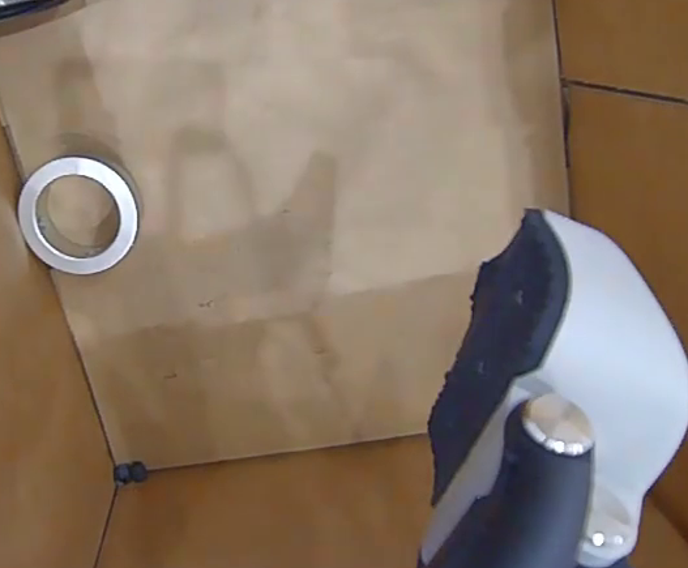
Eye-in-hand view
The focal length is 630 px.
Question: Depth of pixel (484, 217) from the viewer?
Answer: Roughly 0.262 m.

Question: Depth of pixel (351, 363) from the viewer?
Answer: Roughly 0.281 m.

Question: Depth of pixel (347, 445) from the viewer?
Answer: Roughly 0.297 m.

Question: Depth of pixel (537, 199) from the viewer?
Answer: Roughly 0.261 m.

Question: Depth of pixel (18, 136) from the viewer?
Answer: Roughly 0.227 m.

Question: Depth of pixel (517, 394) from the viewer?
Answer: Roughly 0.088 m.

